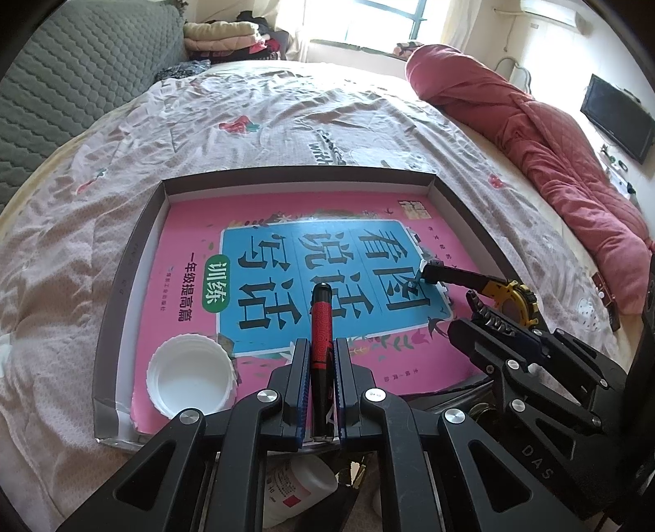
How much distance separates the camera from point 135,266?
0.149 metres

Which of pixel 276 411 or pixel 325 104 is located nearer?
pixel 276 411

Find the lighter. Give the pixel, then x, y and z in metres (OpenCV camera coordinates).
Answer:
[321,323], at (-0.003, 0.028, 0.120)

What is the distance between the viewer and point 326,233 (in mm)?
218

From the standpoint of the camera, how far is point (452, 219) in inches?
9.94

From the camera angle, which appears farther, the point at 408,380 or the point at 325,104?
the point at 325,104

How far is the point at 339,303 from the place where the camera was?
17.2cm

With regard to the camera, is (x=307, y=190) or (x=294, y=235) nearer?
(x=294, y=235)

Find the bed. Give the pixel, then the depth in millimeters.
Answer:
[287,121], 400 millimeters

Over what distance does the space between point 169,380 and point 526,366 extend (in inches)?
7.45

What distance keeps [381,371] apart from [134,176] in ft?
1.146

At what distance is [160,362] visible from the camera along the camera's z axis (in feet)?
0.360

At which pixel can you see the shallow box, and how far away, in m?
[122,295], 0.128 m

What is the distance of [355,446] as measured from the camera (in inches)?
2.46

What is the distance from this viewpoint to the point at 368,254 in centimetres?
20.8

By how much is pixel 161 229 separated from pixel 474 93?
40.01 inches

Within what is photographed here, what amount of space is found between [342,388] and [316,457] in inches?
2.04

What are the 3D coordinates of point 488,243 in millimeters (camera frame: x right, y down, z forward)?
(155, -24, 210)

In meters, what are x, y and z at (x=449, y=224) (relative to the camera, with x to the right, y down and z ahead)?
(0.135, -0.047, 0.256)

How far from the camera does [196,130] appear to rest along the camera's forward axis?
1.128ft
